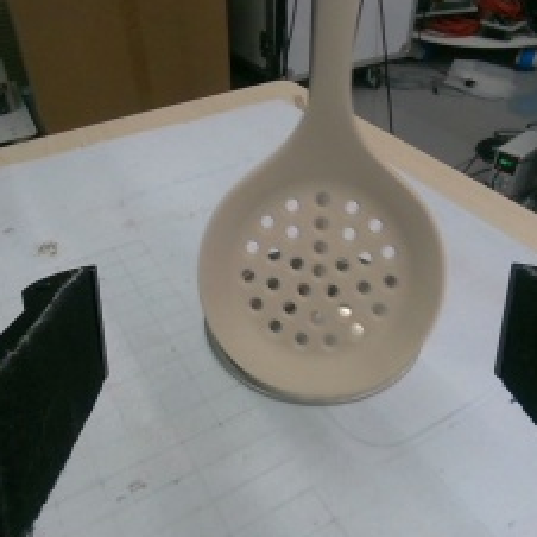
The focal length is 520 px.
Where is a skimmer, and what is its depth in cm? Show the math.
Position in the image: (321, 288)
Edges: (261, 167), (442, 251)
Size in the image = sqrt((442 - 261)^2 + (251 - 167)^2) = 200 px
Actual size ≈ 9.5 cm
Depth = focal length * actual size / size in the image = 520 * 9.5 / 200 = 24.7 cm
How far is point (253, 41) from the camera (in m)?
2.293
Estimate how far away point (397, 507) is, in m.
0.255
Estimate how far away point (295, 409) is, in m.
0.302
